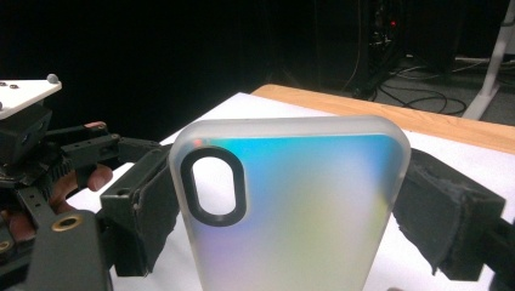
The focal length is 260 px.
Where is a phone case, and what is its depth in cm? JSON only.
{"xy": [317, 167], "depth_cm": 7.1}
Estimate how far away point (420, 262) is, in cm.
25.0
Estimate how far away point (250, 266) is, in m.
0.089
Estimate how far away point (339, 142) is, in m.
0.067
